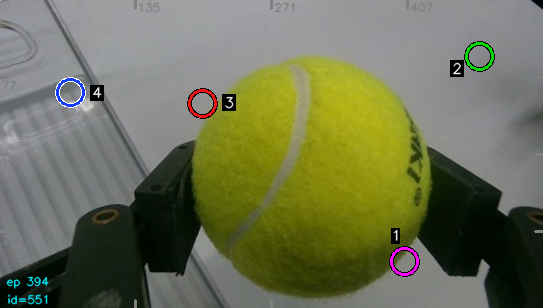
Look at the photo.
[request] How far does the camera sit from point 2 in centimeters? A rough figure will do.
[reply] 34
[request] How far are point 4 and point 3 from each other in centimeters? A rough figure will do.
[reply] 10
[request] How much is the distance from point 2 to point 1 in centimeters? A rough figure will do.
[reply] 28
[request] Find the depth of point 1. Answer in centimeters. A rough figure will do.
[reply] 22
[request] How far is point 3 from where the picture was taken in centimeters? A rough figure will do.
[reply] 24
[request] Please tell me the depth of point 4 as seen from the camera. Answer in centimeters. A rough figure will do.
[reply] 22
